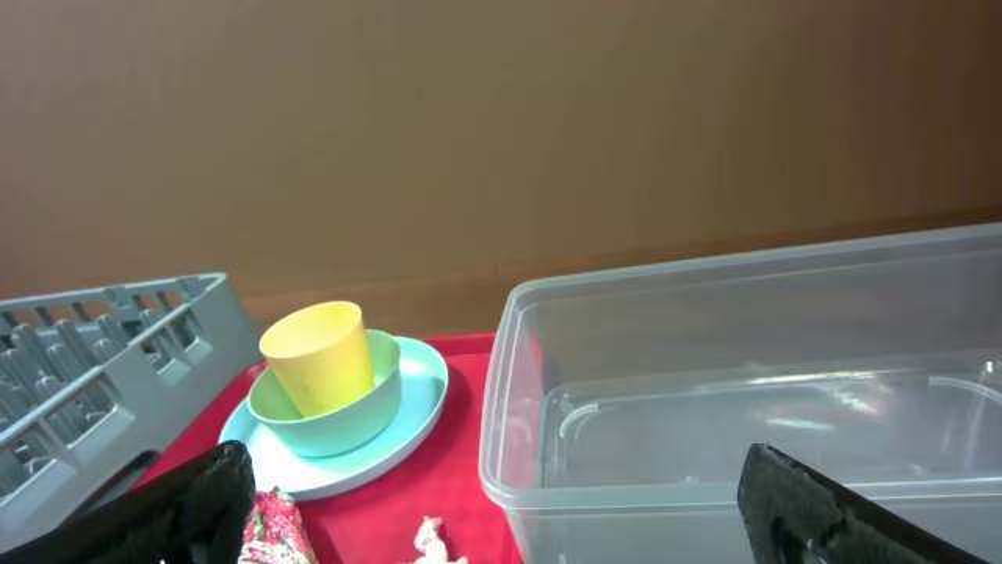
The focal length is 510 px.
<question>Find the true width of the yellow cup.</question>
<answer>64 mm</answer>
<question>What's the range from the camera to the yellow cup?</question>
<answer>355 mm</answer>
